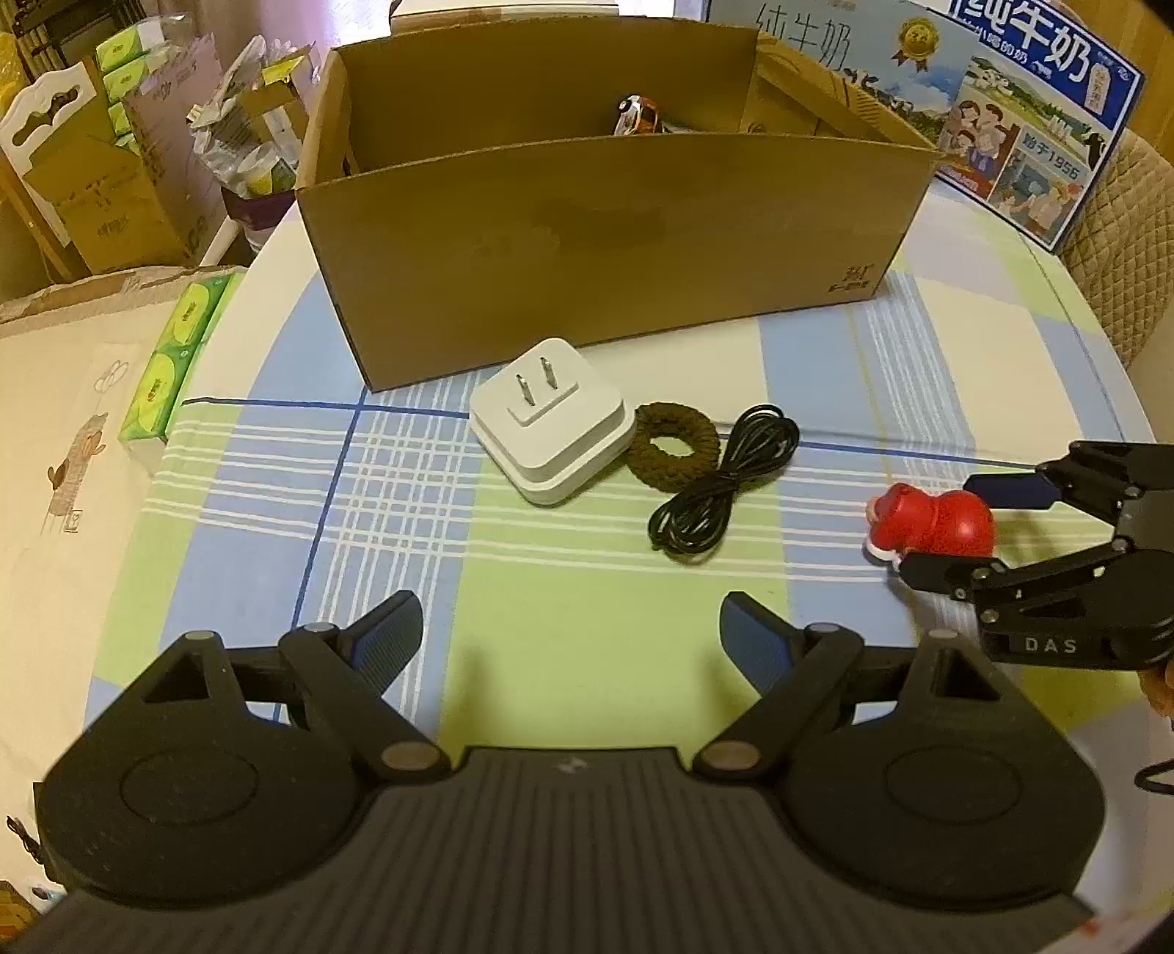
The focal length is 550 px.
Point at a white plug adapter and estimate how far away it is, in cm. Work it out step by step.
Location: (548, 419)
Opposite edges: (507, 365), (595, 473)
Size in the image = √((595 - 507)² + (473 - 365)²) = 139 px
Physical size ≈ 6.3 cm
Depth = focal length × physical size / size in the image = 550 × 6.3 / 139 = 24.9 cm
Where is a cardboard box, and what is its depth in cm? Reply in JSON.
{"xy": [475, 210], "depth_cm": 19.9}
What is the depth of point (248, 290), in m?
0.319
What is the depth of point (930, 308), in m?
0.341
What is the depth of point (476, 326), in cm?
25.8
